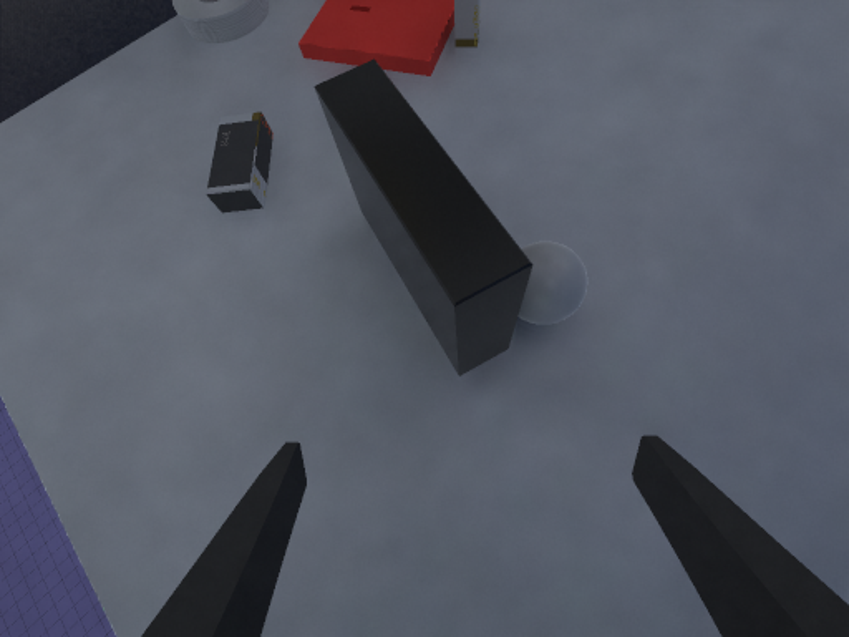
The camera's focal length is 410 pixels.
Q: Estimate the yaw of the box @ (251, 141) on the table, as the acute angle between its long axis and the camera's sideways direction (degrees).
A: 86
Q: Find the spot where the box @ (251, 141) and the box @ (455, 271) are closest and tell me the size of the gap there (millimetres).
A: 63
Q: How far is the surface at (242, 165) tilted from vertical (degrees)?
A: 90
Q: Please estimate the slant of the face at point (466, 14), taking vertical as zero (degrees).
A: 0
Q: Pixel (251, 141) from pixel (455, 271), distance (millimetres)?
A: 196
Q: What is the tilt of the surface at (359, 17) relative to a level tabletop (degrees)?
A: 4
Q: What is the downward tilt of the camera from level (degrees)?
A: 67
